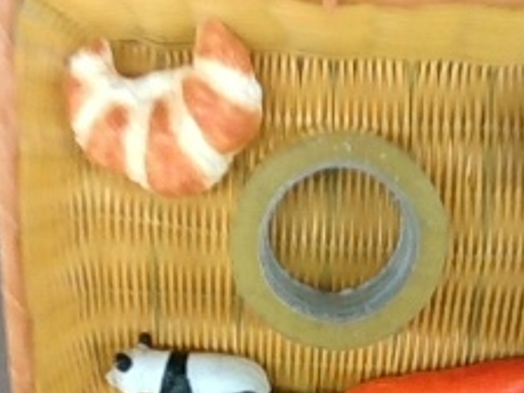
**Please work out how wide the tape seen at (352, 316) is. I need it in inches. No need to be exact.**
4 inches or so.

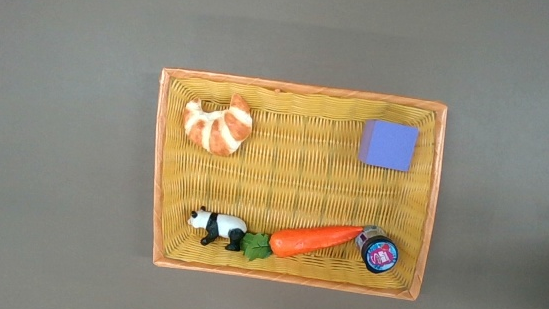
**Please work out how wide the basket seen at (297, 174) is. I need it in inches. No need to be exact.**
11 inches or so.

